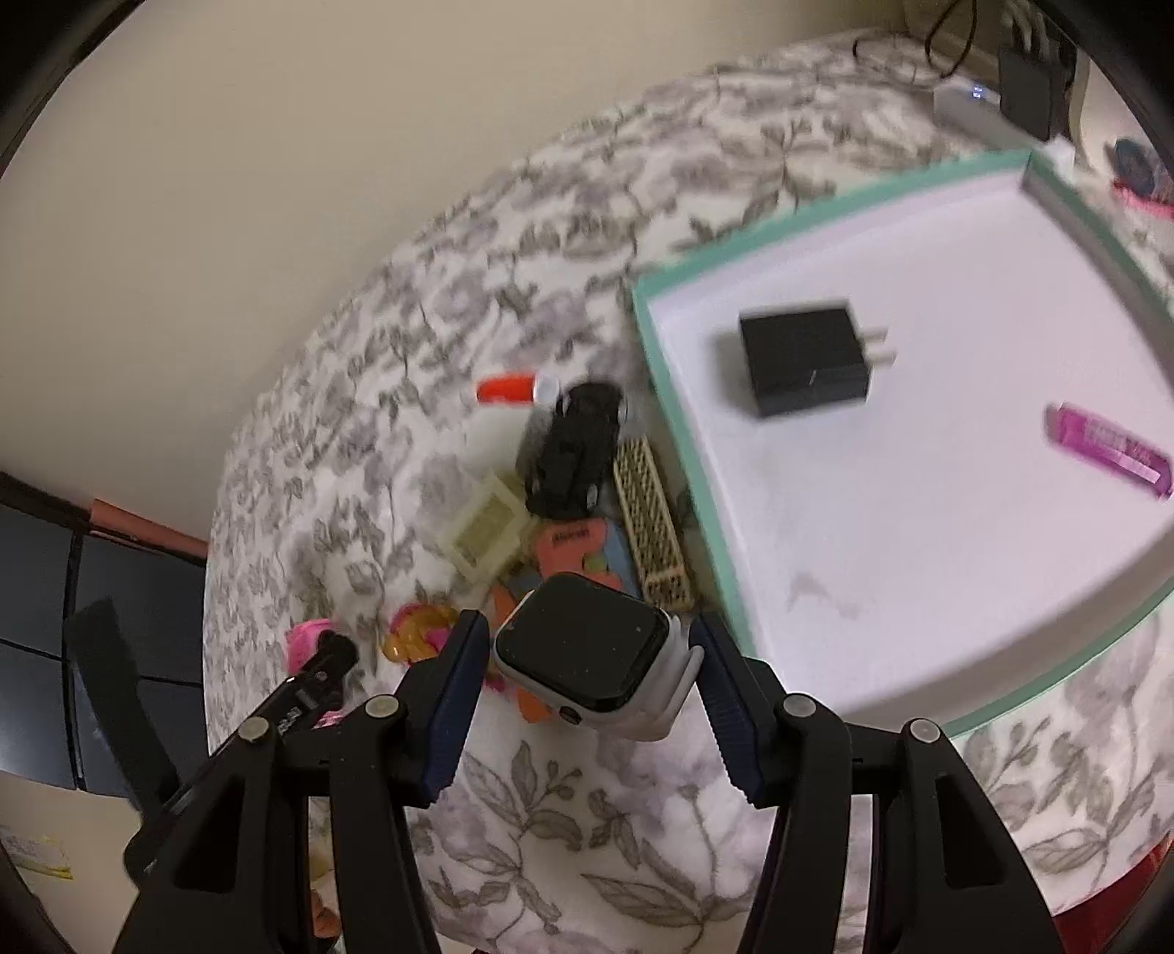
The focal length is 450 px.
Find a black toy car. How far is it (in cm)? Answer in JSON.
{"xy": [564, 481], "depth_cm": 20.4}
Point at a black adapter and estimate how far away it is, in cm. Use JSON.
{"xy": [805, 359], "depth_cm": 15.5}
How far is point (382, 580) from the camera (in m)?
0.298
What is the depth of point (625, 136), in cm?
30.2
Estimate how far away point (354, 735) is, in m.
0.065
